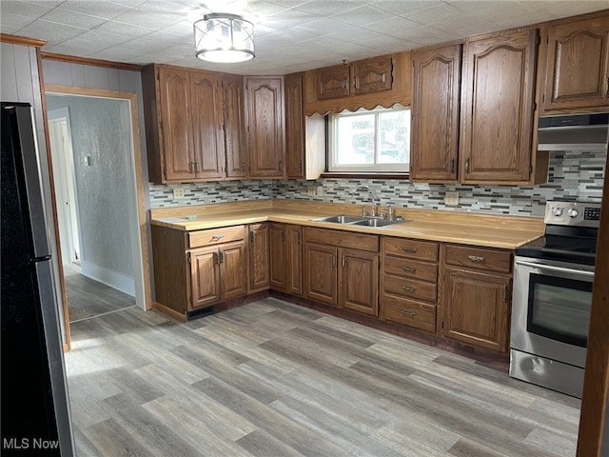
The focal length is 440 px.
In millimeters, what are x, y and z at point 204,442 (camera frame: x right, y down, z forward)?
(-512, 1089, 2246)

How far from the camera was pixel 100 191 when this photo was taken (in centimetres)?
490

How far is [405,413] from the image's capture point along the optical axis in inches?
97.1

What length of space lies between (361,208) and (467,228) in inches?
44.2

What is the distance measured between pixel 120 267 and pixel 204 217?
1.27 metres

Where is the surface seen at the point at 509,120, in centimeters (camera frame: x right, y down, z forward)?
(141, -74, 302)

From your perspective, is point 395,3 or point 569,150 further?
point 569,150

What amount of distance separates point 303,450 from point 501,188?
2402 millimetres

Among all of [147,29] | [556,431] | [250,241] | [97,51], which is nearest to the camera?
[556,431]

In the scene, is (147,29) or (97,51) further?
(97,51)

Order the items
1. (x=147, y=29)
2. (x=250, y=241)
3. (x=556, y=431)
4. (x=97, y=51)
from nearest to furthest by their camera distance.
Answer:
(x=556, y=431) < (x=147, y=29) < (x=97, y=51) < (x=250, y=241)

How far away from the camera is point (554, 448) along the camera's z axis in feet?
7.06

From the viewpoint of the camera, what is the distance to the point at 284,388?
2.75 m

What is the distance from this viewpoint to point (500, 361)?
2988 millimetres

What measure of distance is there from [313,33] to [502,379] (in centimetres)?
258

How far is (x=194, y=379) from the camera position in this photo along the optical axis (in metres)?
2.89

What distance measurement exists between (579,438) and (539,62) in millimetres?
2766

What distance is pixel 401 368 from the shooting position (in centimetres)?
298

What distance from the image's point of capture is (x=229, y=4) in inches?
93.5

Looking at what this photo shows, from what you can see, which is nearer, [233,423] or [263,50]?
[233,423]

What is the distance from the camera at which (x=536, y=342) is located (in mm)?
2723

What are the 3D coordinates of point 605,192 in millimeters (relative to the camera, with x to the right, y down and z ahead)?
(443, -52, 648)

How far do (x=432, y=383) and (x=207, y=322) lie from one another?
2.01 metres
